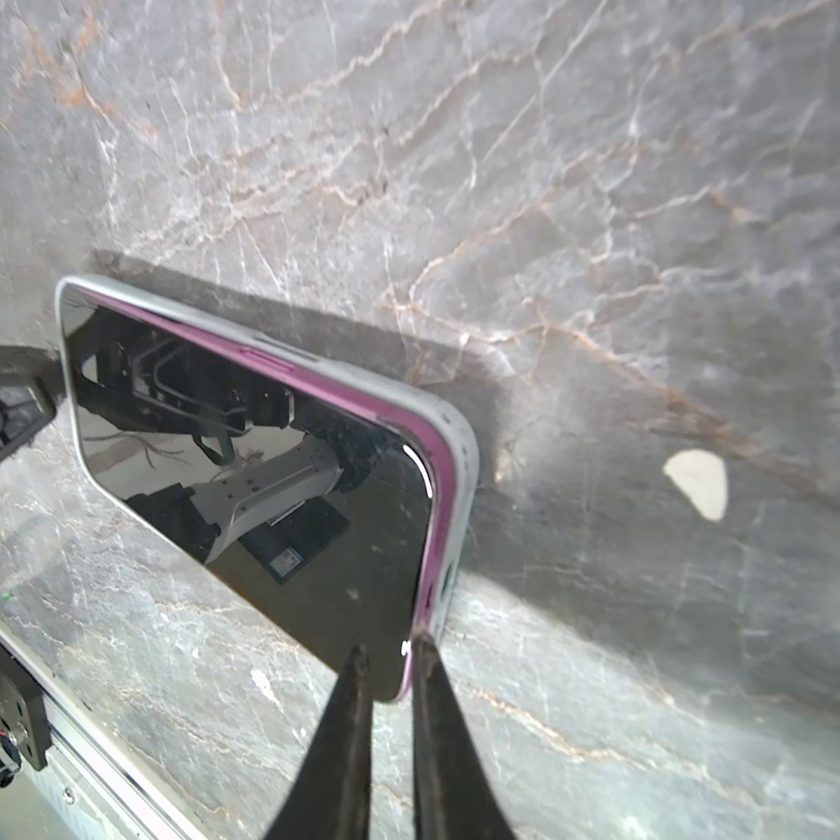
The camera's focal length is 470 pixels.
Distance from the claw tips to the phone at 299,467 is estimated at two inches.
